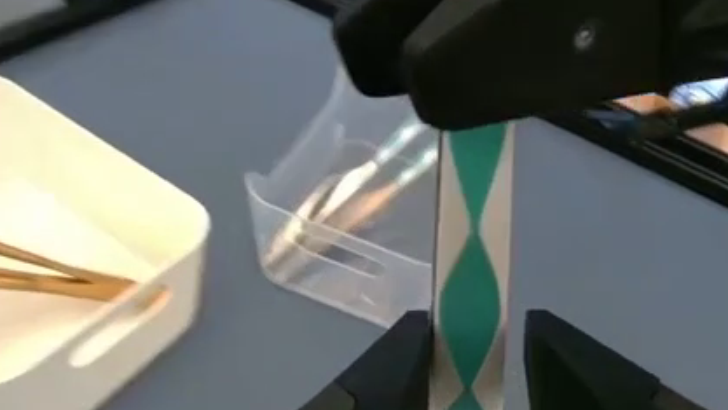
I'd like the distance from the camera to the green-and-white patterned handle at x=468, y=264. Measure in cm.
9.6 centimeters
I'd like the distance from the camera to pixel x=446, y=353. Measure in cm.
9.8 centimeters
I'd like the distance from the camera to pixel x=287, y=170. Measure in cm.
40.0 centimeters
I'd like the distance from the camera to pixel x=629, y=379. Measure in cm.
7.1 centimeters
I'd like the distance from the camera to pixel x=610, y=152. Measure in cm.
57.6 centimeters
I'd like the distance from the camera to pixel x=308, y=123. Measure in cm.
52.4 centimeters
